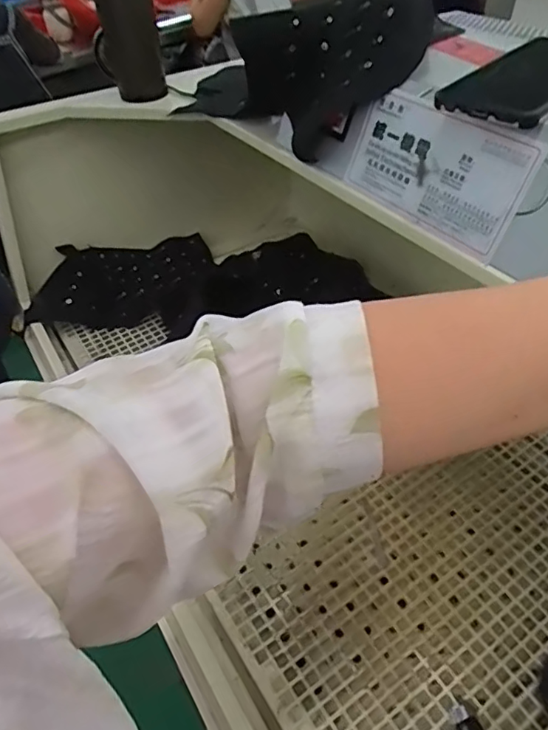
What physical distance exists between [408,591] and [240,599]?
0.161m

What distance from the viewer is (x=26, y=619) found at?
178 millimetres

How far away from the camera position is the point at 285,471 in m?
0.244

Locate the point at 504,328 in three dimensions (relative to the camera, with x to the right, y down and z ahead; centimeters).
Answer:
(9.3, -1.5, 21.5)

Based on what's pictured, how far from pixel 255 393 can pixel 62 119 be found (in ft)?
1.971

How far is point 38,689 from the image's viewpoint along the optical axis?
7.66 inches

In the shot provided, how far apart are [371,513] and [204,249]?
1.773ft

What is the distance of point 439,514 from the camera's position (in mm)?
573

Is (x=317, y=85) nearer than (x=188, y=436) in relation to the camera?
No

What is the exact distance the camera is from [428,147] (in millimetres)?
429

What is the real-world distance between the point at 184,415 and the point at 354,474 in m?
0.082

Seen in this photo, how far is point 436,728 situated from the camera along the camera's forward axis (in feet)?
1.440

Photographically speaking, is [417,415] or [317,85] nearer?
[417,415]

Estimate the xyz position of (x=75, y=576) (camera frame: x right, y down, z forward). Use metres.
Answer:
(-0.072, 0.077, 0.203)

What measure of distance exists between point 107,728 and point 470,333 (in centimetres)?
21.6

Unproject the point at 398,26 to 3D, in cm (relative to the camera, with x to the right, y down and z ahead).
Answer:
(10.6, -28.8, 44.8)

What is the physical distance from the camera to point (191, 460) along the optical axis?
0.721 ft

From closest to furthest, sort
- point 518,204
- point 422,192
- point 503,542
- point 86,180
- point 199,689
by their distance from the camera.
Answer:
point 518,204, point 422,192, point 199,689, point 503,542, point 86,180

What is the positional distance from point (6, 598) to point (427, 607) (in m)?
0.432

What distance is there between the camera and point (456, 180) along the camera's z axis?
0.410 meters

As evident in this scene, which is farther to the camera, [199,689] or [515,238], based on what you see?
[199,689]

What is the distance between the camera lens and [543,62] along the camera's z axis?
40.4cm

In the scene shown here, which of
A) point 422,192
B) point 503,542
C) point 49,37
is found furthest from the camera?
point 49,37
